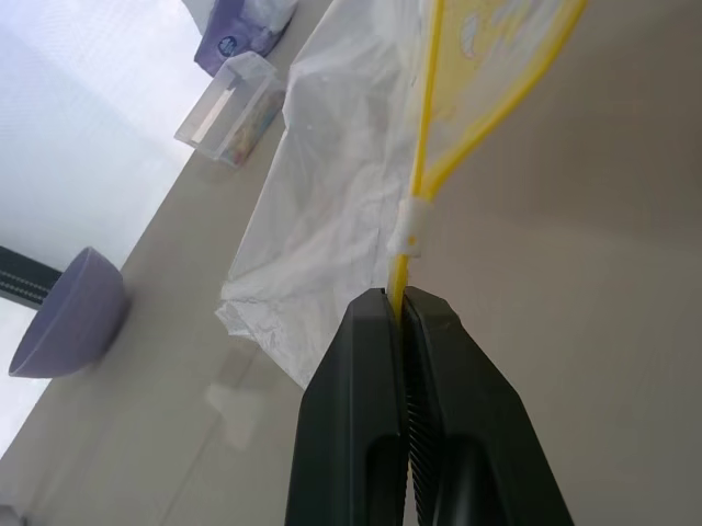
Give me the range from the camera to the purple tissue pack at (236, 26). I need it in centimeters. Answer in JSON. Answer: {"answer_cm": 53.9}
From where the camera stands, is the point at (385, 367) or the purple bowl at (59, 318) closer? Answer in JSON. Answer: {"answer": "point at (385, 367)"}
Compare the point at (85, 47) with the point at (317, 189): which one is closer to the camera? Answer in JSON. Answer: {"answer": "point at (317, 189)"}
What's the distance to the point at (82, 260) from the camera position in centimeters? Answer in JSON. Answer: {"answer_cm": 46.9}
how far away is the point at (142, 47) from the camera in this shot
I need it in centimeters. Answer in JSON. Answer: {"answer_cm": 71.7}
